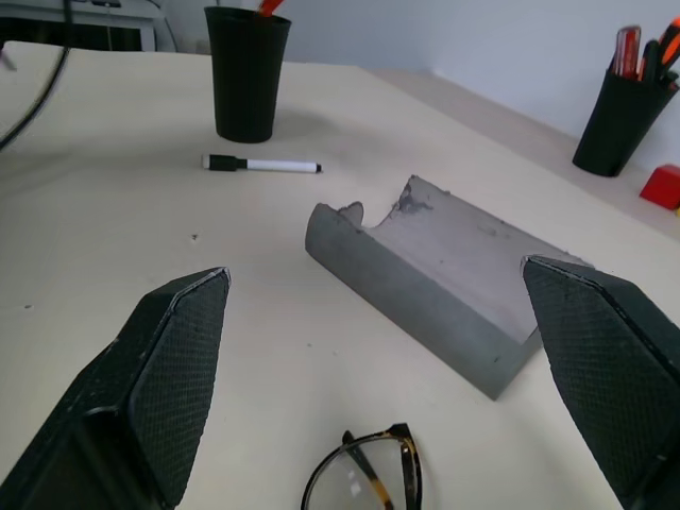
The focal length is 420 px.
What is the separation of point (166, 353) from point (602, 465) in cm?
7.6

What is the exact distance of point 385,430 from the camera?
18.6cm

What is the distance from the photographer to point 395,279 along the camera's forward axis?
0.807ft

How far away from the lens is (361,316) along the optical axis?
0.25 meters

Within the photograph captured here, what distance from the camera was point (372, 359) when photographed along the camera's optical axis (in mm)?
225

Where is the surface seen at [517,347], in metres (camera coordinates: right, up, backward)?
(0.089, -0.045, -0.205)

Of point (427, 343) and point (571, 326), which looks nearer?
point (571, 326)

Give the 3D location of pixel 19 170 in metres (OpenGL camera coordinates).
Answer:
(-0.240, 0.065, -0.317)

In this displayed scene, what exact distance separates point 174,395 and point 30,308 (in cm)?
19.6

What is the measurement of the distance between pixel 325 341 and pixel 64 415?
0.18 m

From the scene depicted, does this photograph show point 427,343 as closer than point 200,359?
No

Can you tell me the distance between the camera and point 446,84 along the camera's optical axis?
0.84 meters

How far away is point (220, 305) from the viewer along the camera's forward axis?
0.303ft

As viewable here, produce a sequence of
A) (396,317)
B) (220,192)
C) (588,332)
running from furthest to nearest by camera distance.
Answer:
(220,192) > (396,317) > (588,332)

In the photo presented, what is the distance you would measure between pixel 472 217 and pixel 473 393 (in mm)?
145

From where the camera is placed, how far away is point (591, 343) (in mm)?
75

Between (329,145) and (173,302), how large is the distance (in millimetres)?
418

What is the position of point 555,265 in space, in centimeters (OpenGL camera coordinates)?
(4.8, -0.2, -9.1)

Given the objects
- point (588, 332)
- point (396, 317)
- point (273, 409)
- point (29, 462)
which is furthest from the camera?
point (396, 317)

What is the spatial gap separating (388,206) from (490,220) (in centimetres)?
9.4

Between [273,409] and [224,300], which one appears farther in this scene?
[273,409]

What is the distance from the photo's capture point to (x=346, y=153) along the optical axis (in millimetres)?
455

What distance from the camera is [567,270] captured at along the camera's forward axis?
86 mm
